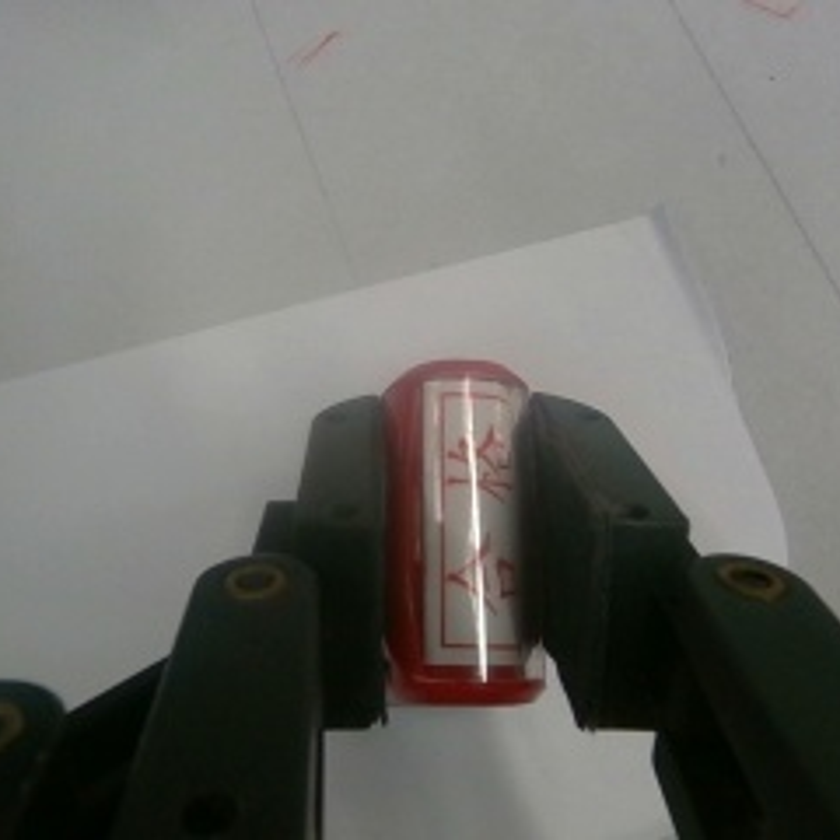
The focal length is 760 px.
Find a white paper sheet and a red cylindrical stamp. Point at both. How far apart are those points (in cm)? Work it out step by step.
White paper sheet: at (96, 470), depth ≈ 13.6 cm
Red cylindrical stamp: at (463, 638), depth ≈ 8.4 cm
Gap across the image ≈ 6.2 cm
Depth gap = 13.6 - 8.4 = 5.2 cm
Straight-line distance = √(gap across the image² + depth gap²) = √(6.2² + 5.2²) = 8.1 cm
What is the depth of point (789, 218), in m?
0.157
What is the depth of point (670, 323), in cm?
14.9
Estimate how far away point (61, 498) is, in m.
0.134
